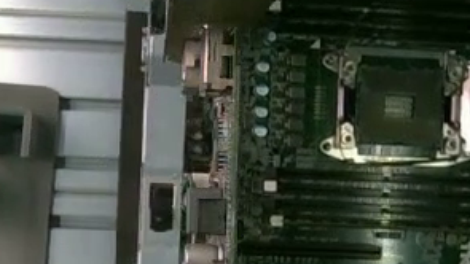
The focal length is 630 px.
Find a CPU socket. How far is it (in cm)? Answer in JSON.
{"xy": [399, 96], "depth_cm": 40.8}
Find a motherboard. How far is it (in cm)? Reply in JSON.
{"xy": [413, 167], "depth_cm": 40.9}
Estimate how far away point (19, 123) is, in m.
0.39
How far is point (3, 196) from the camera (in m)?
0.42
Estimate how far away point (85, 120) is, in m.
0.42
